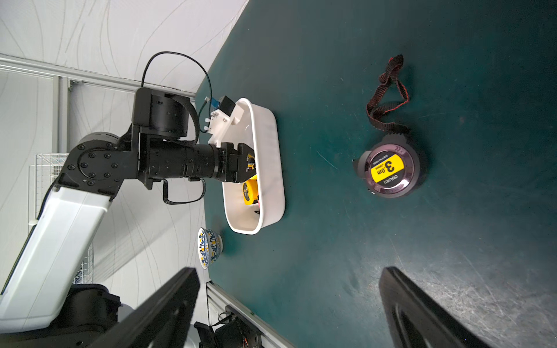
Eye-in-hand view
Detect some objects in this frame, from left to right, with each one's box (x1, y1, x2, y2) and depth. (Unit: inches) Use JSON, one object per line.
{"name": "blue patterned bowl", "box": [198, 228, 223, 269], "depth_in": 23.2}
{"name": "yellow tape measure", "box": [243, 179, 258, 205], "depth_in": 17.2}
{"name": "black tape measure", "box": [354, 55, 424, 198], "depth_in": 7.8}

